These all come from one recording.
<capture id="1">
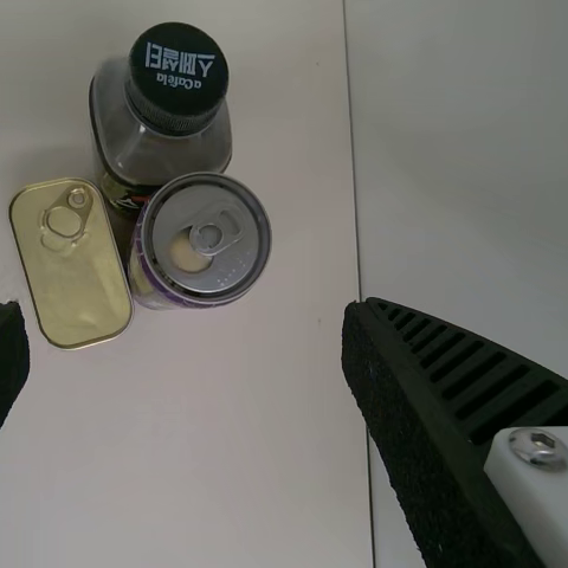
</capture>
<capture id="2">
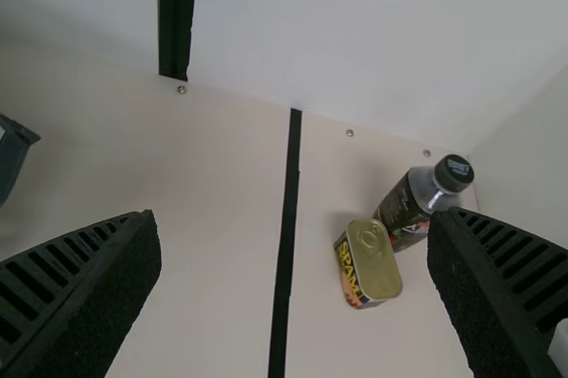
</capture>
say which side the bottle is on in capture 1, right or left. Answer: Left.
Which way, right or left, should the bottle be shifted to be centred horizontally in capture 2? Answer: Left.
